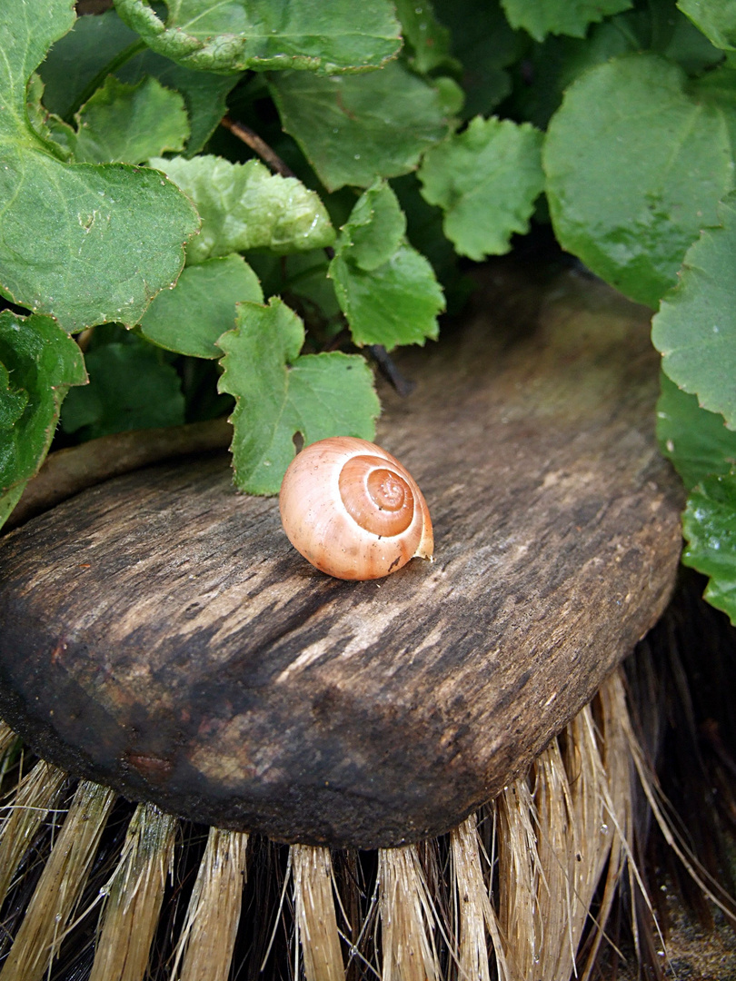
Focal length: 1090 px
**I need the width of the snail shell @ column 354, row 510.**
~0.7 in

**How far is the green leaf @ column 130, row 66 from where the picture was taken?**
~7.1 in

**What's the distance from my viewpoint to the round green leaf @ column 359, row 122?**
~7.5 in

